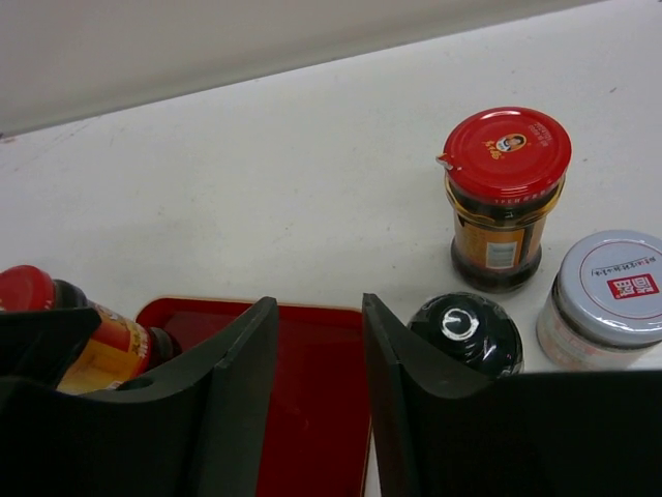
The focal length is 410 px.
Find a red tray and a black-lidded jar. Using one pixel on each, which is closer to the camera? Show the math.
Red tray: at (318, 421), depth ≈ 30.6 cm
Black-lidded jar: at (465, 325), depth ≈ 18.3 cm
Compare the depths: 18.3 < 30.6
Closer: black-lidded jar
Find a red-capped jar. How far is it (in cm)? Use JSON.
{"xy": [504, 157], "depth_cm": 21.6}
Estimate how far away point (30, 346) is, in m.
0.206
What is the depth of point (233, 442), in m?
0.085
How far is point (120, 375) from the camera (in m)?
0.278
